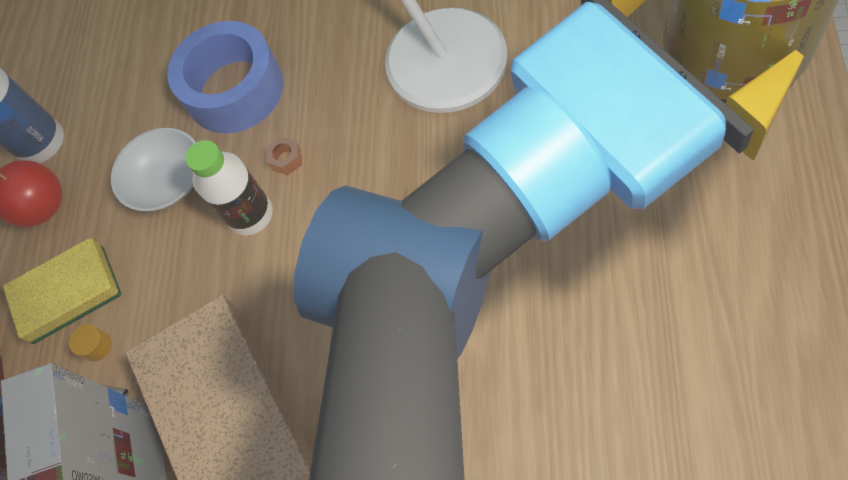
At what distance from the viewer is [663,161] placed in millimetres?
379

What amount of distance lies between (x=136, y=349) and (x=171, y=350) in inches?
1.32

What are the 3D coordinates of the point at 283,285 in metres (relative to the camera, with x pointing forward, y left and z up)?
(0.740, 0.134, -0.043)

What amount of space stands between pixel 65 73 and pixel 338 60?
0.324 m

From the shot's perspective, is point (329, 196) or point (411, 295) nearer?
point (411, 295)

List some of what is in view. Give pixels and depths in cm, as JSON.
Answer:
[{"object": "sponge", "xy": [61, 291], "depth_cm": 74.6}, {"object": "nut", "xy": [278, 150], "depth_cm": 79.4}]

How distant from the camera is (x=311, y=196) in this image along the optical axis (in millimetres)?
776

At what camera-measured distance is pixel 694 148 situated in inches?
14.98

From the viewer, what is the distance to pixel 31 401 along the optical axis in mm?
550

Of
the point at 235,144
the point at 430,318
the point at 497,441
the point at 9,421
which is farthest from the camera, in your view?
the point at 235,144

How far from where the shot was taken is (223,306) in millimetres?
694

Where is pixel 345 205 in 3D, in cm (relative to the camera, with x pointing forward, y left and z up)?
(39.2, 4.0, 1.7)

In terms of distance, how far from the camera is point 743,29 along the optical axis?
37.7cm

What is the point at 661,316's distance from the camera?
2.209ft

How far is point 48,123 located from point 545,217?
65.1 cm

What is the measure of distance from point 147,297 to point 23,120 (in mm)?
229

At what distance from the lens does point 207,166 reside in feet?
2.190

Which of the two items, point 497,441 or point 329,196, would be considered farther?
point 497,441
